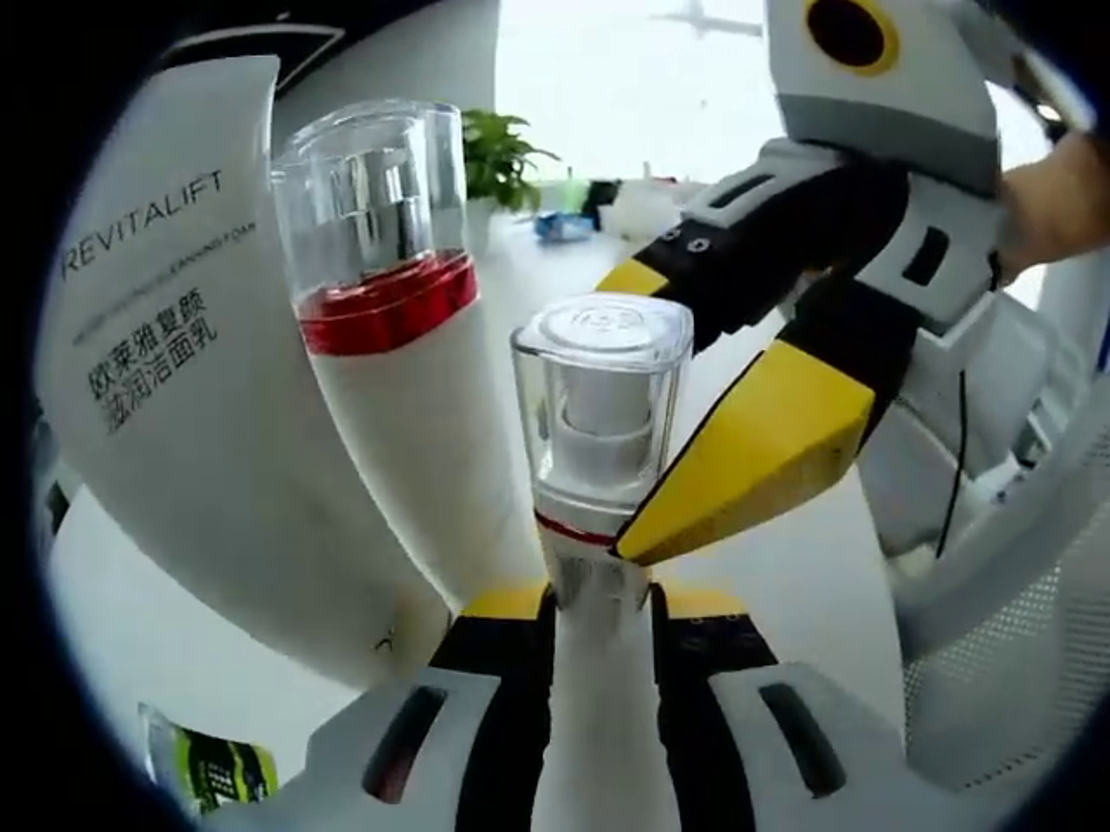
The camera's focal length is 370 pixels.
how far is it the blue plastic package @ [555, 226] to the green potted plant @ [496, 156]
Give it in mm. 231
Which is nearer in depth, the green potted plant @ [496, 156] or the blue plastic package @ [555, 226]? green potted plant
